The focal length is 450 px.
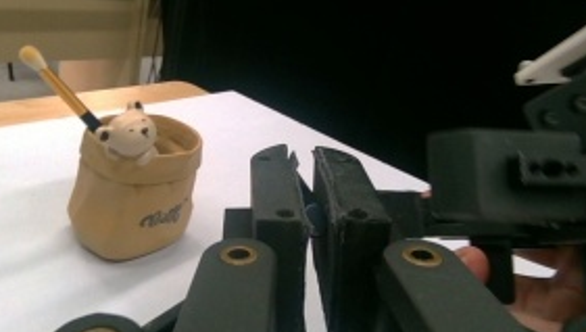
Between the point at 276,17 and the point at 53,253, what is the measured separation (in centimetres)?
104.8

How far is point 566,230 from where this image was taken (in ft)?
0.562

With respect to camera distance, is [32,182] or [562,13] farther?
[562,13]

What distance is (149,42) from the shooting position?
1891 mm

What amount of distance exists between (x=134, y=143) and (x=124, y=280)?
0.299ft

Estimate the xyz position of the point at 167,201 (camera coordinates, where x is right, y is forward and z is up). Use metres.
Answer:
(-0.082, 0.290, -0.023)

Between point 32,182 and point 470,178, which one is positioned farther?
point 32,182

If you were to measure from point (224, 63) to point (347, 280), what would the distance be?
1.356 metres

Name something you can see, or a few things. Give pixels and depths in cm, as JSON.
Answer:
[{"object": "holder", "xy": [132, 209], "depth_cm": 27.4}]

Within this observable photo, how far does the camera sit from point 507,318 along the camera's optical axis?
0.202ft

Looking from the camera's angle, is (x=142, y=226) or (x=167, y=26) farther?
(x=167, y=26)

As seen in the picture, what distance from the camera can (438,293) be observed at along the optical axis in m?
0.067

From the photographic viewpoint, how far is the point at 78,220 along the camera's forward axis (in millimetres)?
283

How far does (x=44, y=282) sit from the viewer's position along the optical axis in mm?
257

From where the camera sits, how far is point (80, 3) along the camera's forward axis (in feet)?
5.310

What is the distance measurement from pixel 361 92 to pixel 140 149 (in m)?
0.873

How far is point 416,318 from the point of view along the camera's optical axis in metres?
0.064

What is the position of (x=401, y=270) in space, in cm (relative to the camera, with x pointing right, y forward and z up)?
(1.7, 7.3, -1.7)
